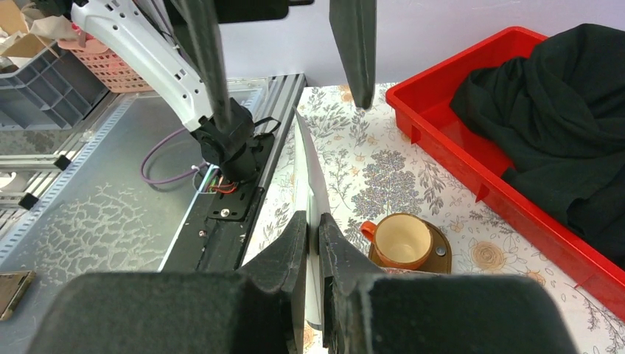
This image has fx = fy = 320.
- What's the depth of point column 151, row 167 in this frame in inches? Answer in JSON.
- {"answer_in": 25.8}
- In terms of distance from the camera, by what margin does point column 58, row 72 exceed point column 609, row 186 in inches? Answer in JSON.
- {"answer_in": 16.7}
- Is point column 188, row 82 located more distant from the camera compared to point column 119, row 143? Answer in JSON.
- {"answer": false}
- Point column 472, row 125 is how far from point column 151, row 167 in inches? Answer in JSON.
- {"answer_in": 24.1}
